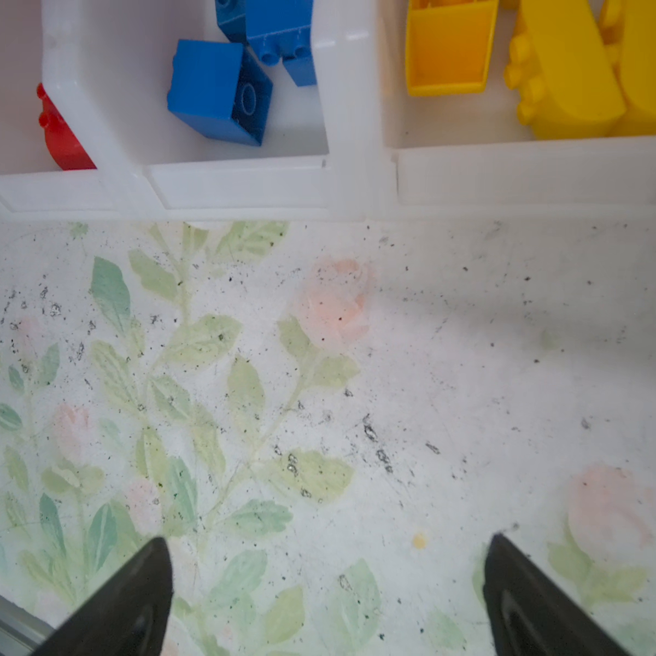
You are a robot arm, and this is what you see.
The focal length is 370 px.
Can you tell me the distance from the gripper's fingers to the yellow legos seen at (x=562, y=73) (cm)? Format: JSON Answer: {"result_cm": 17.1}
